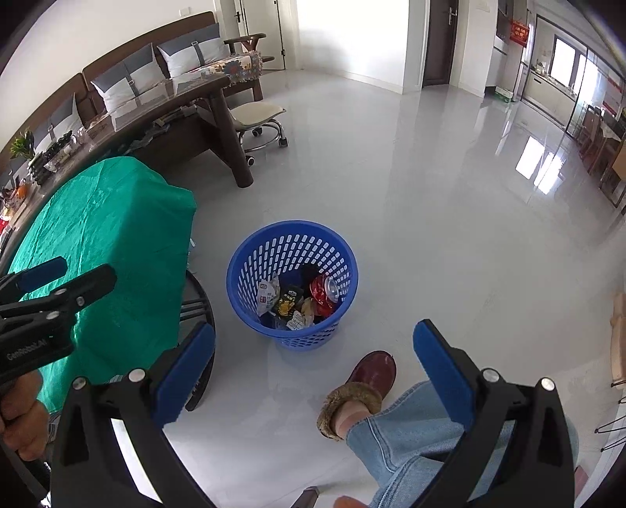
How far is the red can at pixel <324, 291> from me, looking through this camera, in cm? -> The depth is 57.6 centimetres.
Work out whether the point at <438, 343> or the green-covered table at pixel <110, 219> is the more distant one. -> The green-covered table at pixel <110, 219>, I'd say.
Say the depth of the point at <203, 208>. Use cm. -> Approximately 92.2 centimetres.
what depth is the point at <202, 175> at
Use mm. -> The depth is 1057 millimetres.
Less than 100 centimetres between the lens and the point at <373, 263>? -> Yes
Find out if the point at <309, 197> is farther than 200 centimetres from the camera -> No
